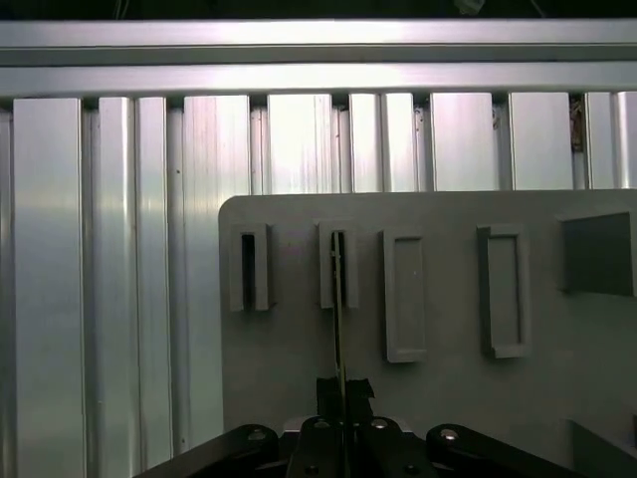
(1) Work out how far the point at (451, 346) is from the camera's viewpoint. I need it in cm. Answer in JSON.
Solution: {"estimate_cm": 18.2}
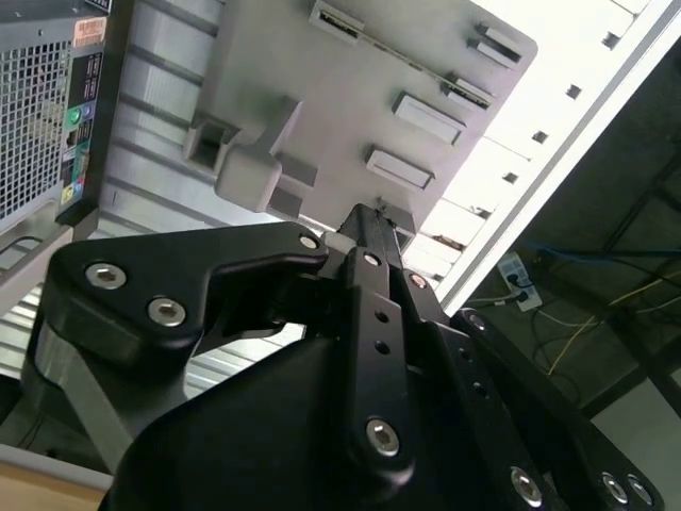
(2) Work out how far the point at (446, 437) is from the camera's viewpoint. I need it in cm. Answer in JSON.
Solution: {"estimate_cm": 7.8}
